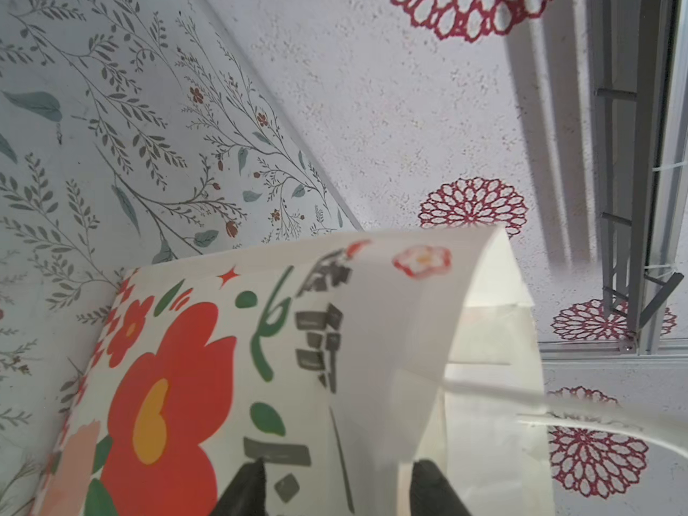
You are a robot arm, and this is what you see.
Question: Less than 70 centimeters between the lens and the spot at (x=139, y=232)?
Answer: yes

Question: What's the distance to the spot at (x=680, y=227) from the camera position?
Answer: 49.4 centimeters

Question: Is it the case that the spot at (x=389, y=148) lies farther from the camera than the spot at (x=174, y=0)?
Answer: yes

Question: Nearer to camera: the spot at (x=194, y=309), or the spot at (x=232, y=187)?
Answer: the spot at (x=194, y=309)

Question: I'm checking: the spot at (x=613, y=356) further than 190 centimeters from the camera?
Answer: no

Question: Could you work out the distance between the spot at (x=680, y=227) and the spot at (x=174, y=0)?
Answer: 66.4 centimeters

